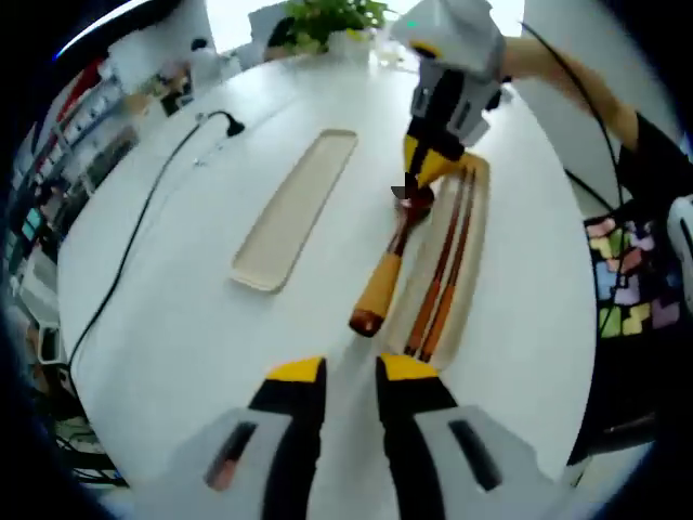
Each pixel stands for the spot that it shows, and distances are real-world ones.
Question: Let me check the distance from point [288, 181] to point [519, 299].
Answer: 26.4 cm

Question: Is point [217, 407] nearer the camera than point [288, 181], or is it the reverse?
Answer: point [217, 407]

Question: Calculate the distance from point [305, 278] to point [217, 407].
Answer: 13.1 cm

Question: Work out how far point [461, 184] is from the camera's viewpoint.
Answer: 22.6 cm

Question: What is the true 3D distance from point [461, 184] to point [538, 265]?
Answer: 12.5 cm

Question: quick q: point [519, 299] under 30 cm from the cam? Reply YES or NO.
Answer: YES

Question: distance from camera to point [453, 138]?
Answer: 16.6 cm

Question: So how far away from us is point [538, 265] in this picture?
Answer: 17.6 cm

